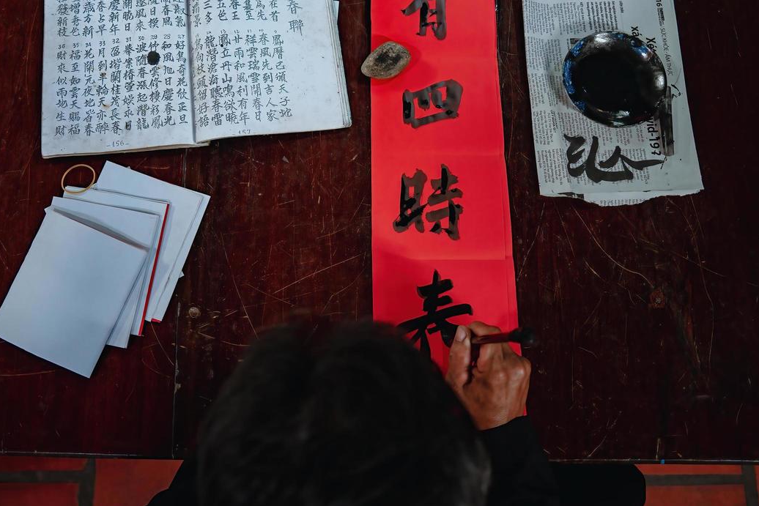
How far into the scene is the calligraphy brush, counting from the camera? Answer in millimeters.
833mm
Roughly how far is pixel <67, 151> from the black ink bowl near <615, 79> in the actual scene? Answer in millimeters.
677mm
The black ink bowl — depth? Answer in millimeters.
959mm
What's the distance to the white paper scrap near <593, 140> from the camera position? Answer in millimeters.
964mm
